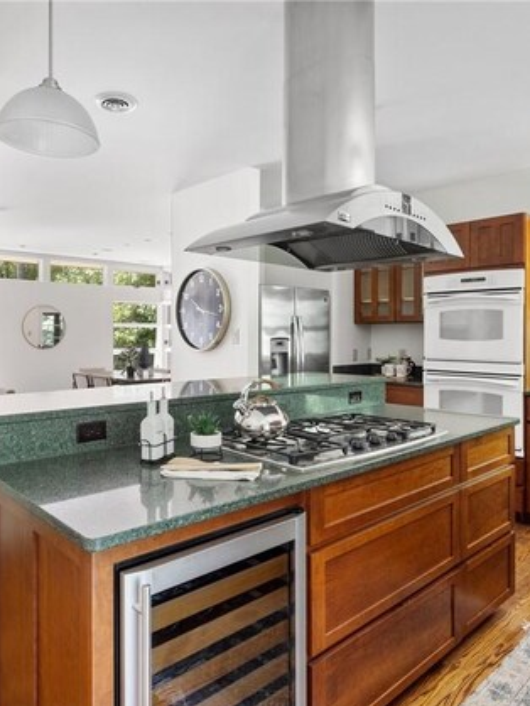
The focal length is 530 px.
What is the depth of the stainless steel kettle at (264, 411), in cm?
203.7
